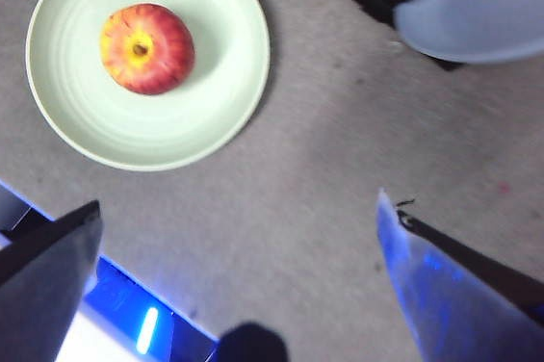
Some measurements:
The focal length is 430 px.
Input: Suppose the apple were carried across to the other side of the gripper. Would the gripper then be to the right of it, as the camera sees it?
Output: no
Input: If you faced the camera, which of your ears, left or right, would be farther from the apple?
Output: left
